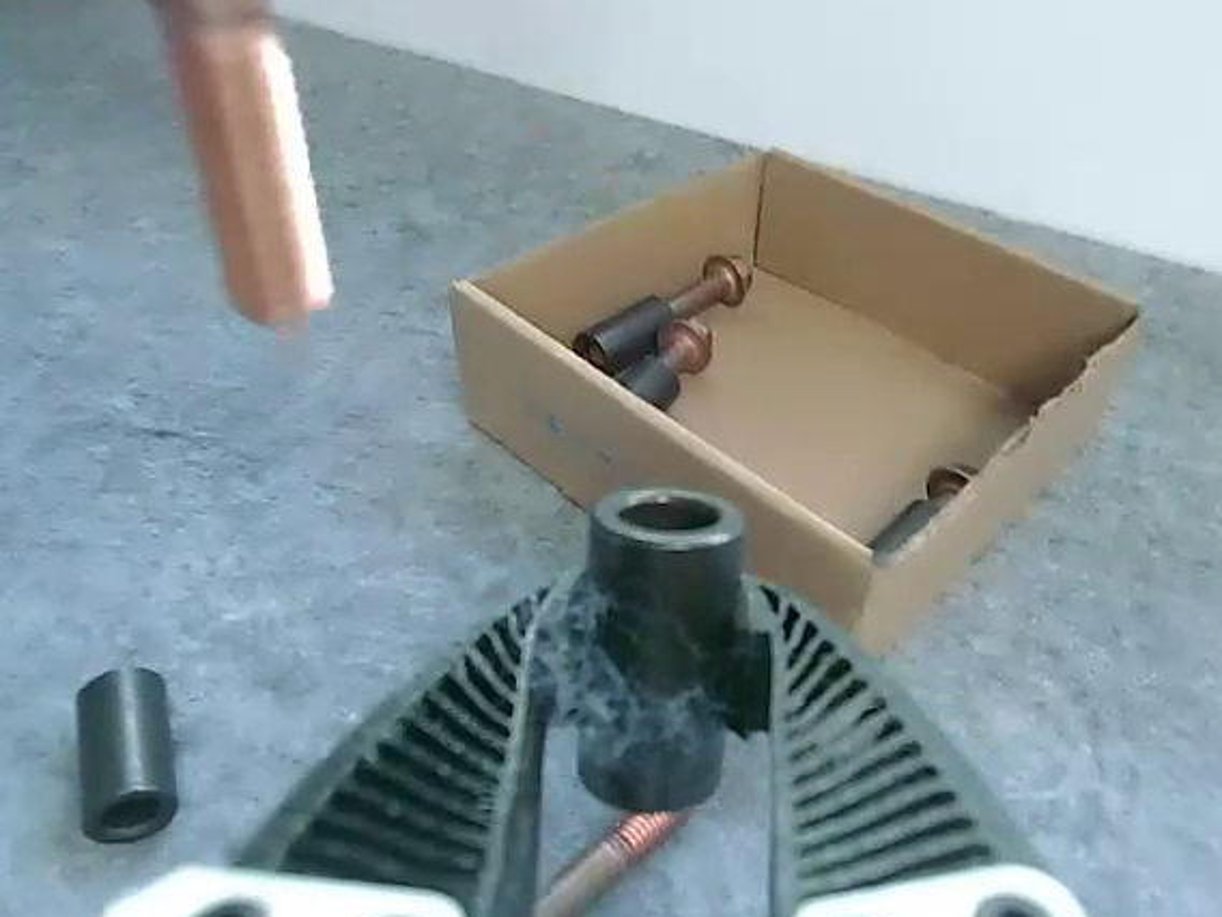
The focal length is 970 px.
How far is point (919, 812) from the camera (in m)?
0.086
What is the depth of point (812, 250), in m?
0.375
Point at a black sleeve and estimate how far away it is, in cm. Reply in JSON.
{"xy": [657, 640], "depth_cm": 10.4}
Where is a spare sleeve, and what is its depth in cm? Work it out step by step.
Location: (128, 752)
Opposite edges: (121, 668), (131, 840)
Size in the image = √((131 - 121)² + (840 - 668)²) = 172 px
Actual size ≈ 3.7 cm
Depth = focal length × actual size / size in the image = 970 × 3.7 / 172 = 20.9 cm
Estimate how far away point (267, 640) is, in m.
0.244
